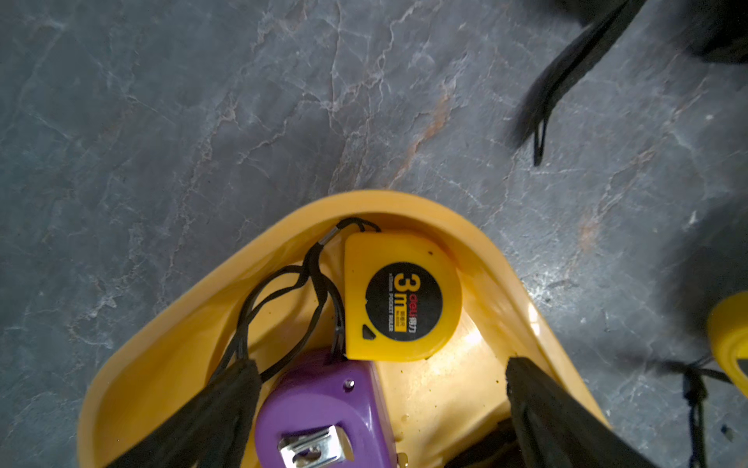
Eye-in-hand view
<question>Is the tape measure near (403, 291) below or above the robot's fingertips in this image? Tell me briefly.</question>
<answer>The tape measure near (403, 291) appears above the robot's fingertips in the image.</answer>
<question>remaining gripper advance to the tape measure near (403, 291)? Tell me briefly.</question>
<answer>1.3 inches more.</answer>
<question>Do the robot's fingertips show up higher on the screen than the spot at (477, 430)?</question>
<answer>Yes.</answer>
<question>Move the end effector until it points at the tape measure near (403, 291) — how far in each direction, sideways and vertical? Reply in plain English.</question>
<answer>0.5 inches to the right and 0.4 inches up, then it's aligned.</answer>
